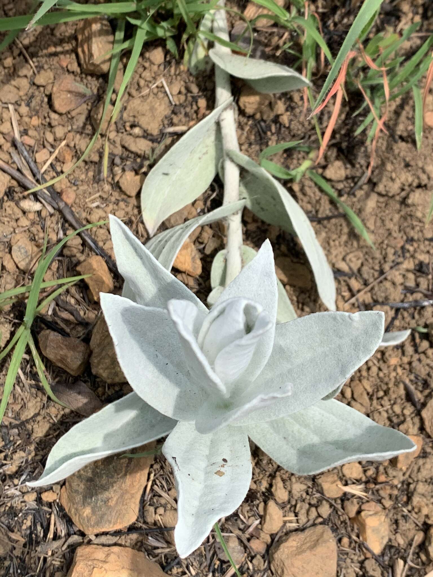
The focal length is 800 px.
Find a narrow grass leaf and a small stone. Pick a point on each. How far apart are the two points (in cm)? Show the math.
Narrow grass leaf: at (342, 205), depth ≈ 32.3 cm
Small stone: at (106, 492), depth ≈ 27.8 cm
Difference across the image ≈ 13.6 cm
Depth difference = 32.3 − 27.8 = 4.5 cm
Total distance = √(difference across the image² + depth difference²) = √(13.6² + 4.5²) = 14.3 cm
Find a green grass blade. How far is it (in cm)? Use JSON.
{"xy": [41, 273], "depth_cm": 27.5}
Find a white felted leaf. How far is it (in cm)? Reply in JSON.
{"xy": [327, 438], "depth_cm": 24.6}
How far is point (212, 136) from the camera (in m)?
0.313
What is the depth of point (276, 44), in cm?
32.3
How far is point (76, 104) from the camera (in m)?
0.313
